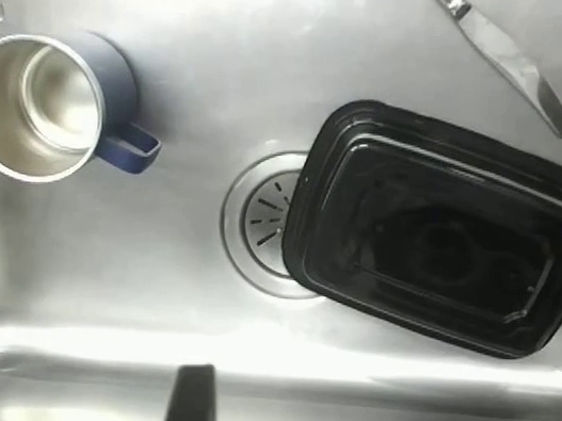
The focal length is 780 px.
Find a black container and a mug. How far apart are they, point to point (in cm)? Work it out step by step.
Black container: at (443, 228), depth: about 54.2 cm
Mug: at (49, 86), depth: about 53.4 cm
Difference in the image plane: about 28.7 cm
Depth difference = 54.2 - 53.4 = 0.8 cm
Straight-line distance = sqrt(difference in the image plane^2 + depth difference^2) = sqrt(28.7^2 + 0.8^2) = 28.7 cm
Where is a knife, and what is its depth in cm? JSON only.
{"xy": [495, 44], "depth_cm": 53.0}
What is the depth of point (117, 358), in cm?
63.3
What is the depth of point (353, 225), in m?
0.551
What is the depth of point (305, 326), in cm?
62.0
